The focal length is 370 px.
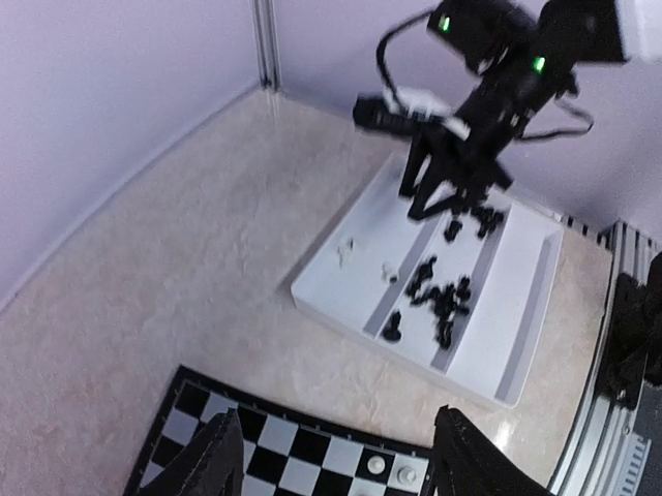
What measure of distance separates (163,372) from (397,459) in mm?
263

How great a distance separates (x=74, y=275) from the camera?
43.1cm

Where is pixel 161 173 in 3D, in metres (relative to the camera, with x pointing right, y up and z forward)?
(-0.275, 0.122, 0.540)

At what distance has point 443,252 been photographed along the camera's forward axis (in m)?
0.45

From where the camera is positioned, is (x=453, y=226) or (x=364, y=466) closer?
(x=364, y=466)

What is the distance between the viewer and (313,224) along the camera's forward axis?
0.48 metres

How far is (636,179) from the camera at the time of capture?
1.380ft

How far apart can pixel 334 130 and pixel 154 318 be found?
0.40 m

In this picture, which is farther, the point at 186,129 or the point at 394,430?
the point at 186,129

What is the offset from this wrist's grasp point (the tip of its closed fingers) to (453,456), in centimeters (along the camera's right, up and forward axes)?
(2.8, 0.0, -1.8)

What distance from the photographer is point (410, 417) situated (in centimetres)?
33.7

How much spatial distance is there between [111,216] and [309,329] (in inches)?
14.01

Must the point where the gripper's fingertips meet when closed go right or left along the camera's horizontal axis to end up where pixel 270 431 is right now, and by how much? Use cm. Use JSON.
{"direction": "left", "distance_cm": 6.0}

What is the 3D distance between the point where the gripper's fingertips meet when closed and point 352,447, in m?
0.25

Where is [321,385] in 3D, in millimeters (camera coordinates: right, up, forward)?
(-12, -141, 358)

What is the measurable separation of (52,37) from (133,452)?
1.675ft

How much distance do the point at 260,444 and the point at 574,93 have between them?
43.2 cm

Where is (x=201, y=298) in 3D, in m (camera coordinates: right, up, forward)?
(-0.156, -0.059, 0.415)

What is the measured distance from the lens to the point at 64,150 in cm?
42.2

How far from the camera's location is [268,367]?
14.55 inches

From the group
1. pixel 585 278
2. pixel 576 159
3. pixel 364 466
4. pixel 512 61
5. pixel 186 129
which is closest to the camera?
pixel 512 61

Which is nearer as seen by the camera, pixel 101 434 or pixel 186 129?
pixel 101 434

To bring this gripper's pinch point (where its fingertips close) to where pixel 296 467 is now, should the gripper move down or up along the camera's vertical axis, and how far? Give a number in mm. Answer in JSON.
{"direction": "down", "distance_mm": 152}

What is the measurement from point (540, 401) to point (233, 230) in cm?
43.2

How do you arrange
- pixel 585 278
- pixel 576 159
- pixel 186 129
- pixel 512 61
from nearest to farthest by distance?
pixel 512 61, pixel 585 278, pixel 576 159, pixel 186 129

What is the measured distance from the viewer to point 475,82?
19.61 inches

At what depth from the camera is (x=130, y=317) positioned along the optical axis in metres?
0.40
